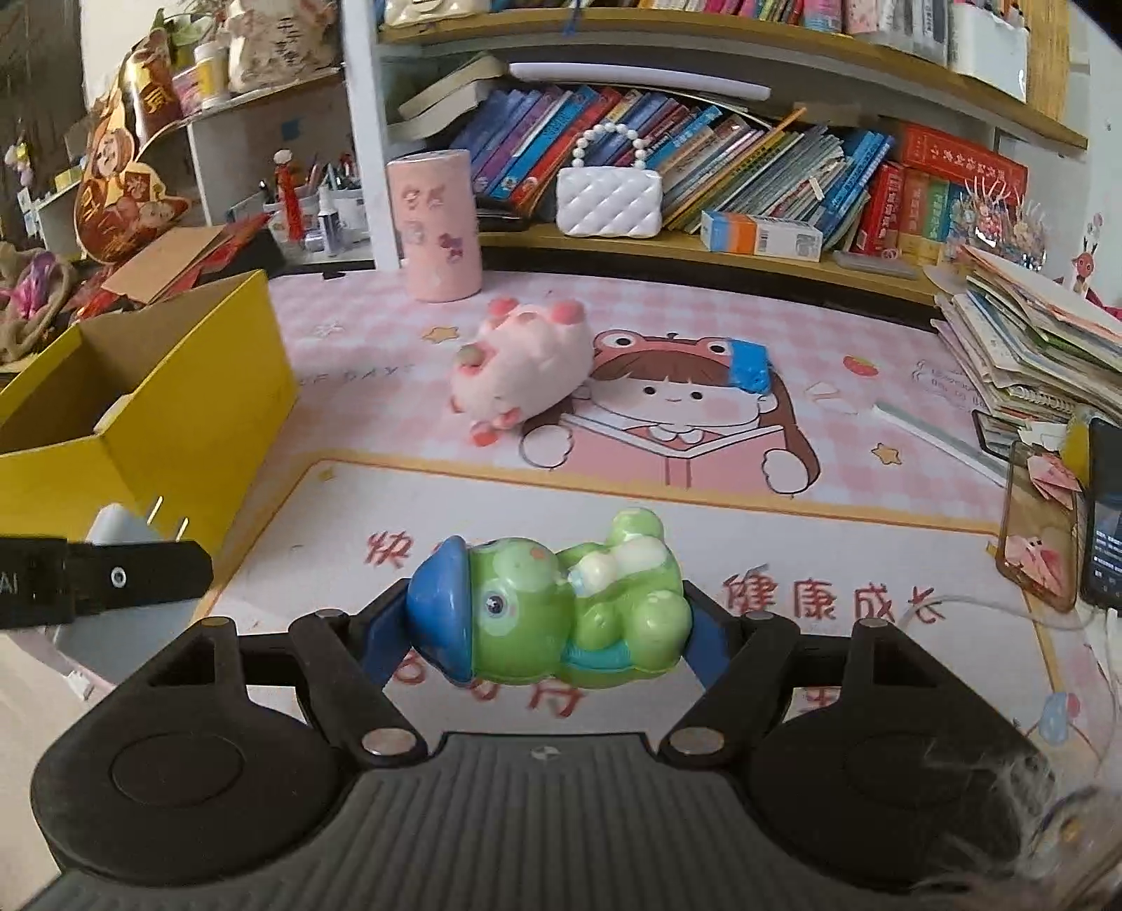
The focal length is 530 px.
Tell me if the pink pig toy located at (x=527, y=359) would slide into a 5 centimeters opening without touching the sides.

Nope

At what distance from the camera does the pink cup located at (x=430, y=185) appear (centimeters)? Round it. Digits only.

47

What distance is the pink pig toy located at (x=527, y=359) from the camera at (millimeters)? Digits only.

338

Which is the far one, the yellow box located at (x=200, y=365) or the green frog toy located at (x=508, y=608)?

yellow box

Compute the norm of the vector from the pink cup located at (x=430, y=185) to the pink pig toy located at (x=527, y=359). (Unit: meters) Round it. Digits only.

0.28

